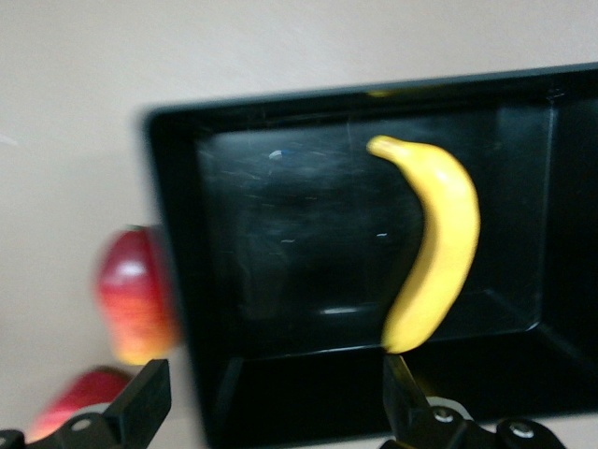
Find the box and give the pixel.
(374,262)
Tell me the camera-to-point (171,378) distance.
0.357m
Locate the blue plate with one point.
blue plate not found
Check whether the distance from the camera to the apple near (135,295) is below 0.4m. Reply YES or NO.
YES
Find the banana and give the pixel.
(434,248)
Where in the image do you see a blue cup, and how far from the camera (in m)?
no blue cup visible
